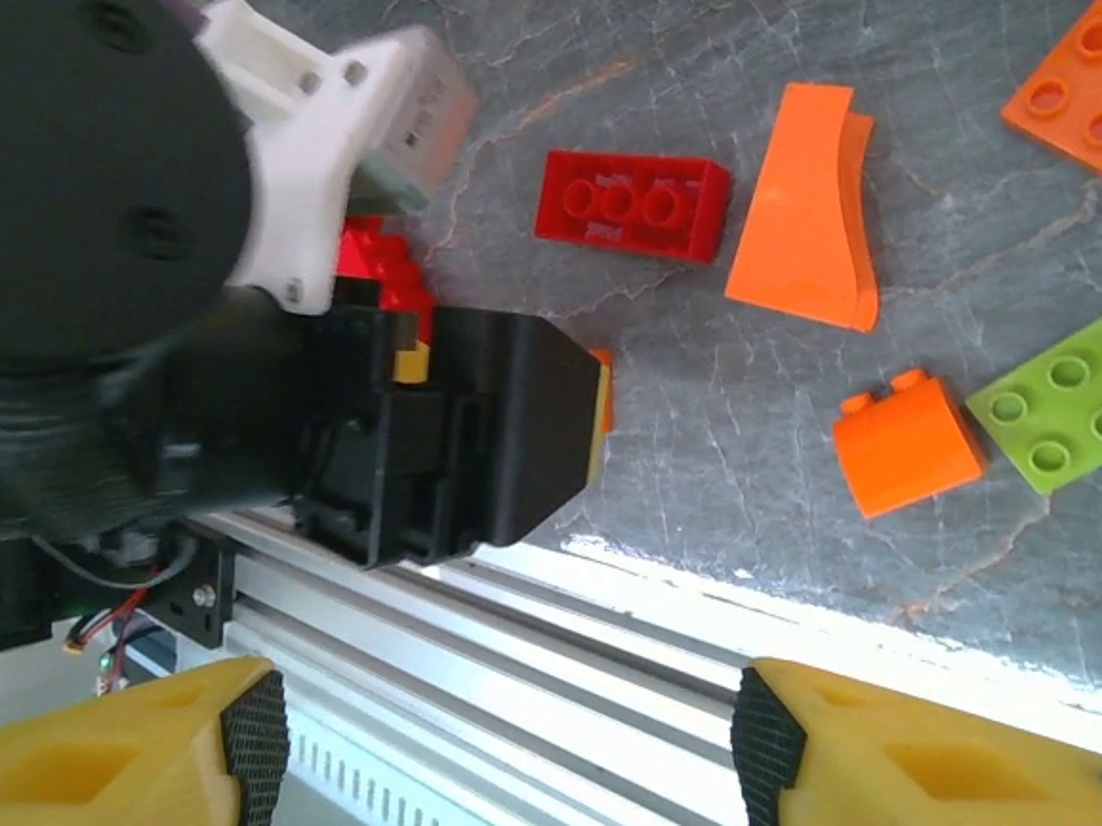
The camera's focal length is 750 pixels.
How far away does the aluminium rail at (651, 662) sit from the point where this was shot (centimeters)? The camera is 28.5cm from the aluminium rail at (651, 662).
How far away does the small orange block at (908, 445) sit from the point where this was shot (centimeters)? The camera is 20.2cm from the small orange block at (908, 445).
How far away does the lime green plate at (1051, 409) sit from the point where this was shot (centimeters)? The camera is 19.7cm from the lime green plate at (1051, 409).
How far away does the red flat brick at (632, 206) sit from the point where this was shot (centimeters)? The camera is 26.2cm from the red flat brick at (632, 206).
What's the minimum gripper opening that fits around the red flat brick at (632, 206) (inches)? I'd put it at 1.3in.
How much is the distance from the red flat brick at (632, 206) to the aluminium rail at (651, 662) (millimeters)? approx 170mm
